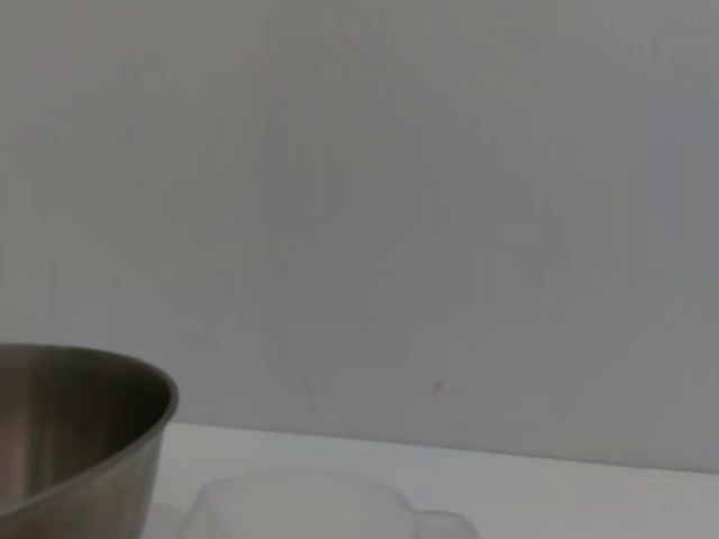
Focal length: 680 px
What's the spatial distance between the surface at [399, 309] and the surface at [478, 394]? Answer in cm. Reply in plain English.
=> Around 7.3 centimetres.
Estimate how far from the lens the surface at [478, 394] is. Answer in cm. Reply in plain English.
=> Close to 42.5 centimetres.
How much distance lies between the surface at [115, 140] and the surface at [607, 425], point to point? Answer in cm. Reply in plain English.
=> It comes to 34.9 centimetres.
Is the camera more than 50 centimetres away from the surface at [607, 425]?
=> no
